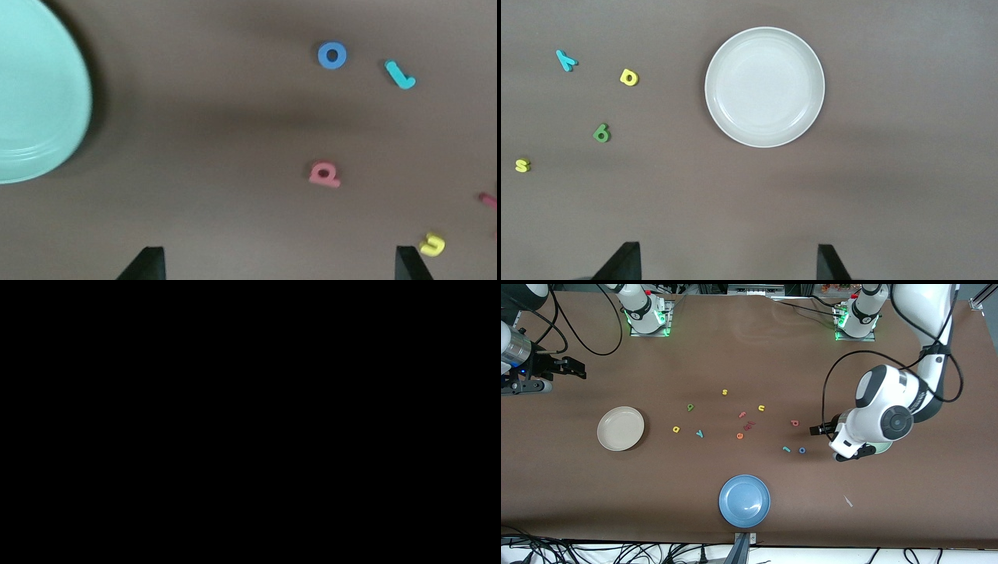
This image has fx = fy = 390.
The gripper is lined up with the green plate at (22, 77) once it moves 23 centimetres to the left and 7 centimetres up.
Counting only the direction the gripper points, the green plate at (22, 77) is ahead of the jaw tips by 18 centimetres.
